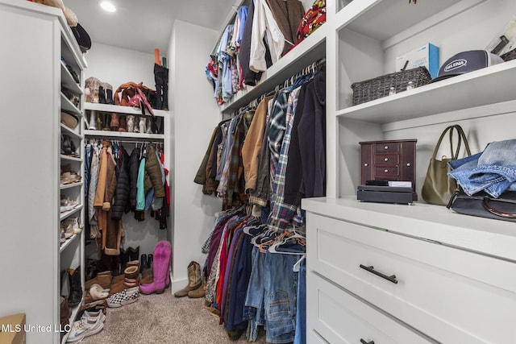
Tell me the distance from the viewpoint to the black hat @ x=467, y=63. I need it in centimetres. Tell me briefly. Answer: 106 cm.
Tell me the distance from the viewpoint to the metal closet rod @ x=125, y=141. I need it in centimetres. Tell me briefly. Answer: 354 cm.
Tell me the distance from the viewpoint to the black storage box @ x=384, y=194. I need it in centimetres. Tell me briefly. Answer: 130 cm.
Tell me the distance from the viewpoint to the wicker storage basket @ x=387, y=83. I need it in centimetres. Tell me briefly. Answer: 137 cm.
Tell me the distance from the viewpoint to the handbag on shelf @ x=441, y=170. I need it in centimetres. Tell me briefly. Answer: 130 cm.
Tell me the distance from the viewpoint to the spot at x=51, y=280. I need it in centimetres. Tell me briefly. Answer: 185 cm.
Which is at less depth: the spot at x=430, y=187 or the spot at x=344, y=173? Tell me briefly. Answer: The spot at x=430, y=187, I think.
Range to the spot at x=6, y=75? I need it in centimetres. Tell me briefly. Answer: The spot at x=6, y=75 sits about 175 cm away.
